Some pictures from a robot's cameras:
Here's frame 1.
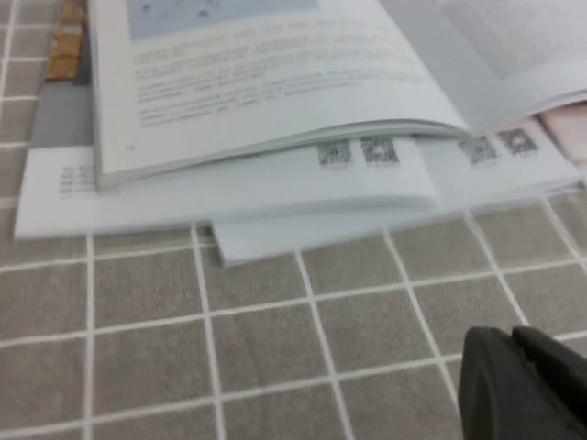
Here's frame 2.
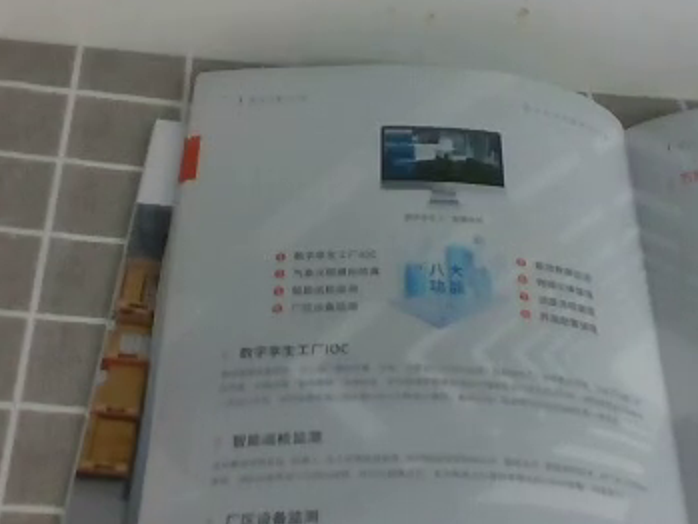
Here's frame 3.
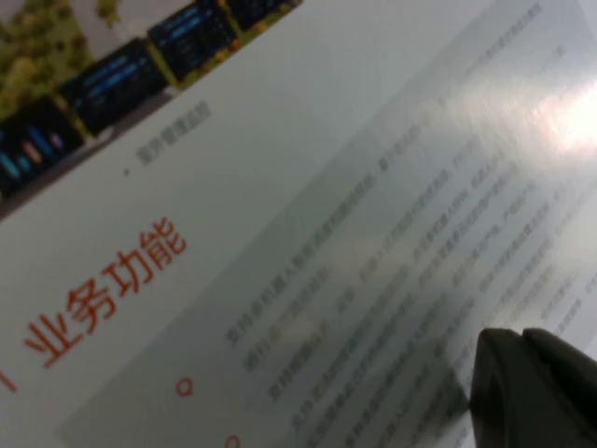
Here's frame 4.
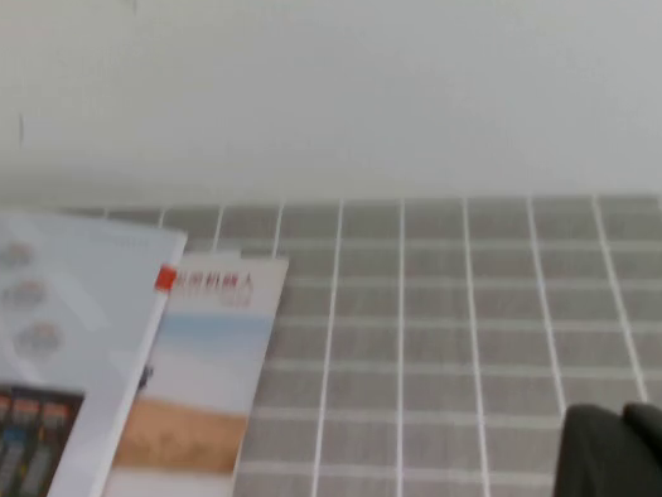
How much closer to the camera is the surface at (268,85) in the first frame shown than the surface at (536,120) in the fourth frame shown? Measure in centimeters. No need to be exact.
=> 24 centimeters
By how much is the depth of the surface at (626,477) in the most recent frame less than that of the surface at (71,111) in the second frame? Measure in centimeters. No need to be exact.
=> 46 centimeters
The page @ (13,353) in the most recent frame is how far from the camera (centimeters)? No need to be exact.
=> 49 centimeters
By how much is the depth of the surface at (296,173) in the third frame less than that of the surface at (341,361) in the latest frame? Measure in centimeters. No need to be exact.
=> 40 centimeters
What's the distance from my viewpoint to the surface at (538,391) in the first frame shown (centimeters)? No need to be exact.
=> 8 centimeters
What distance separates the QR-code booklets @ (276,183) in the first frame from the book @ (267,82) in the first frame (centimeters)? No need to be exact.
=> 6 centimeters
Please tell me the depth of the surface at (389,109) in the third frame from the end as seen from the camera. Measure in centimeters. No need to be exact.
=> 54 centimeters
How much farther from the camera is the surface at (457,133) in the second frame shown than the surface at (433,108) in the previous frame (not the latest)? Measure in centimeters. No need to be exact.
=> 42 centimeters
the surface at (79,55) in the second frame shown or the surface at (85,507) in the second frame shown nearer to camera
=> the surface at (85,507) in the second frame shown
